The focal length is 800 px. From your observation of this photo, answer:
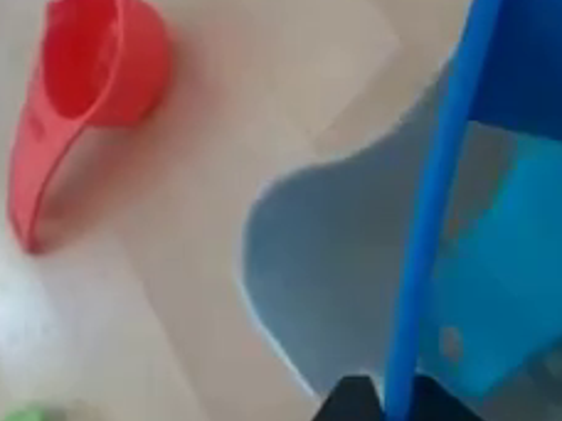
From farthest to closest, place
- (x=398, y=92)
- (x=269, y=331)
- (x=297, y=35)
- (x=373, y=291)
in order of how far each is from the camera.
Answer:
(x=297, y=35), (x=398, y=92), (x=373, y=291), (x=269, y=331)

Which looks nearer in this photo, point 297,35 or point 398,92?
point 398,92

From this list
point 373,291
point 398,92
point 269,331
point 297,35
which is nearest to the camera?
point 269,331

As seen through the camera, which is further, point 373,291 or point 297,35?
point 297,35

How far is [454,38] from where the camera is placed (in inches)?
10.04

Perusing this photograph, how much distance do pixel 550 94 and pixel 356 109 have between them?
0.575 feet

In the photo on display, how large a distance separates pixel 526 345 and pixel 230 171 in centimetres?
16.2

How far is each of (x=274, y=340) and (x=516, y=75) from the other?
0.290 feet

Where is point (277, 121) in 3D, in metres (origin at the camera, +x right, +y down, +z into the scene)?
(-0.001, -0.032, 0.297)

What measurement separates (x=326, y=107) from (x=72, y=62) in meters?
0.127

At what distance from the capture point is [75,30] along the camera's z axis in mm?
349

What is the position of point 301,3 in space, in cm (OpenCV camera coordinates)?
(0.8, -7.5, 30.1)

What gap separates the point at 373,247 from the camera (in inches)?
8.02

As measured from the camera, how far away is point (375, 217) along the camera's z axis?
0.202 meters

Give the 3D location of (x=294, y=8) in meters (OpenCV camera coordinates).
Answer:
(0.006, -0.074, 0.303)

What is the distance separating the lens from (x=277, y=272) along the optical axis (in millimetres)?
184

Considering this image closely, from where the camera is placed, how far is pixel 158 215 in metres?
0.326

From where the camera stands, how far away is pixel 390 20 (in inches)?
10.76

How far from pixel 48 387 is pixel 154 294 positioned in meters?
0.074

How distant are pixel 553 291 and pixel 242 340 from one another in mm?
143

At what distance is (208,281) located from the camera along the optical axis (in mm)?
301

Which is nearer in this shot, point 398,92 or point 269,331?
point 269,331

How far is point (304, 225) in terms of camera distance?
0.628ft
